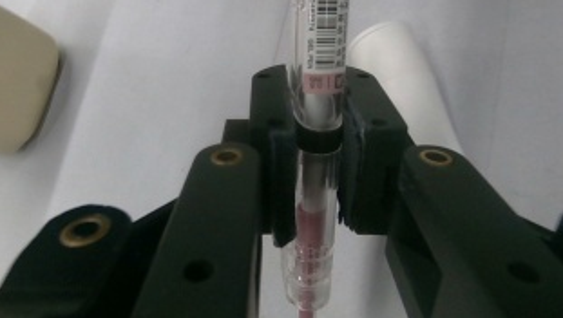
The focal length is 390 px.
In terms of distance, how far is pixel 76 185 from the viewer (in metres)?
0.215

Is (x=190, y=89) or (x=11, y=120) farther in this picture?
(x=11, y=120)

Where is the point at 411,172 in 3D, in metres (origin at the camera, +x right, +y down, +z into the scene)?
(0.025, 0.003, 0.076)

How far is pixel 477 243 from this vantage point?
0.059m

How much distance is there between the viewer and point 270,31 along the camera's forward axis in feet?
0.603

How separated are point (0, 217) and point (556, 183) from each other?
281 millimetres

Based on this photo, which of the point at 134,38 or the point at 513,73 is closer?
the point at 513,73

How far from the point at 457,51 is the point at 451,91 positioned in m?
0.016

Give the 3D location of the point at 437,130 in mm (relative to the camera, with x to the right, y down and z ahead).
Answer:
(48, -9, 120)

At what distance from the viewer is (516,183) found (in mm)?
127

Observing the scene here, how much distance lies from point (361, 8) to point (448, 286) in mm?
134

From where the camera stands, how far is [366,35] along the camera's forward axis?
13.5 centimetres

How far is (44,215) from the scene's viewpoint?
0.221 meters

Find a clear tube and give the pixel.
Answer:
(315, 91)

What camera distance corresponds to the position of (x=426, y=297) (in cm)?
7.5

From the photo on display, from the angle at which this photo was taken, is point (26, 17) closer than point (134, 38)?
No

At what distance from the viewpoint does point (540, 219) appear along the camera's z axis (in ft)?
0.401

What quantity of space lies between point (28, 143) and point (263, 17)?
6.68 inches
